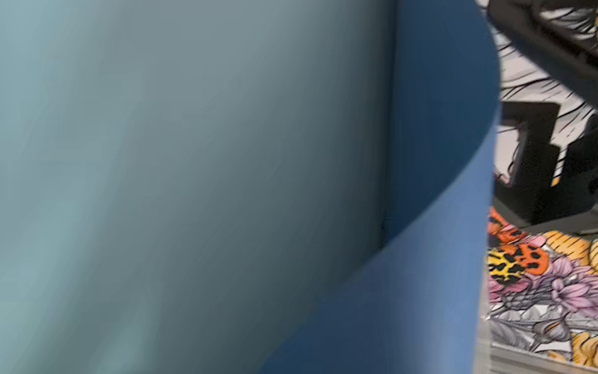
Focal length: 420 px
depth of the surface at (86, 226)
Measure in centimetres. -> Depth: 7.5 cm.
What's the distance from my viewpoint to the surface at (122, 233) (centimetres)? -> 8.1 cm, roughly.
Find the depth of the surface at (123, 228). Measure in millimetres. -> Estimated at 81 mm.
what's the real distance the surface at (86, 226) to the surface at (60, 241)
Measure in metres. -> Roughly 0.004 m.
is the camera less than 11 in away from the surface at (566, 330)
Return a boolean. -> False
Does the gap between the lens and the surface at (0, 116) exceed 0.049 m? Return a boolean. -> True
